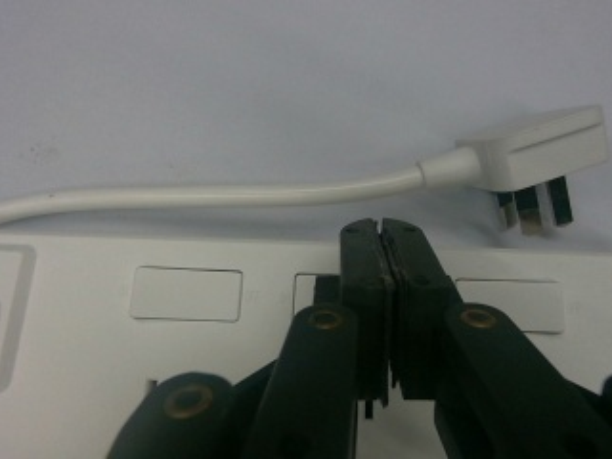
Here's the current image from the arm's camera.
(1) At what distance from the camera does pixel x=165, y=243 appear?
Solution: 121 millimetres
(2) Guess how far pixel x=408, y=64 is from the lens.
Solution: 154 millimetres
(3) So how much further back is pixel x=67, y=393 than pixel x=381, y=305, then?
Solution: 39 millimetres
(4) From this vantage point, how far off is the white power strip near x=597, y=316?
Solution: 107 millimetres
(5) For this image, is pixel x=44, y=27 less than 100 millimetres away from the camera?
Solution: no
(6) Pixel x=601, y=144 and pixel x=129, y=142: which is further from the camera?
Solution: pixel x=129, y=142
